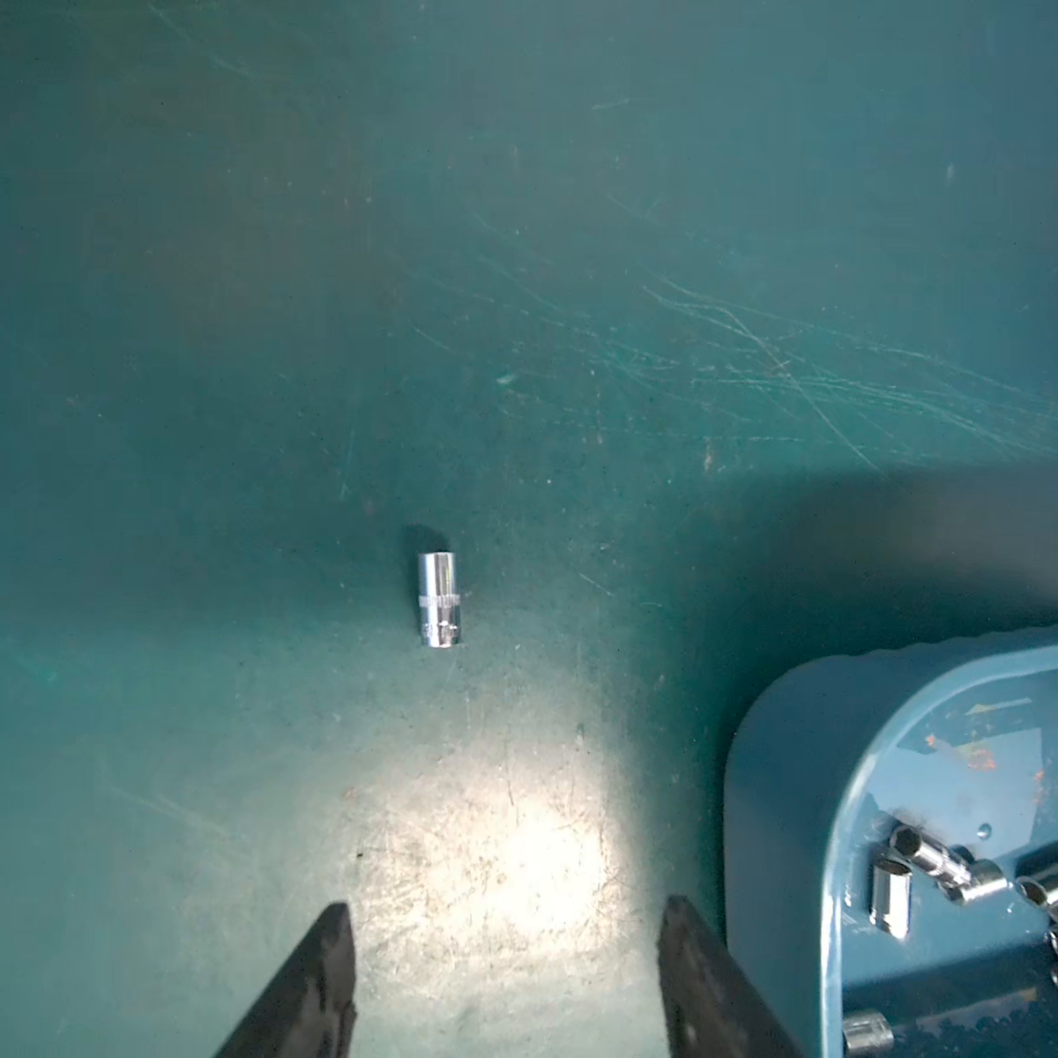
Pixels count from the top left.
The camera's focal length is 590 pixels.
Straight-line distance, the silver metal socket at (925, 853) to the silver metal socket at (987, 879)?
0.033m
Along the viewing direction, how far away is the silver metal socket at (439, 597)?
0.167m
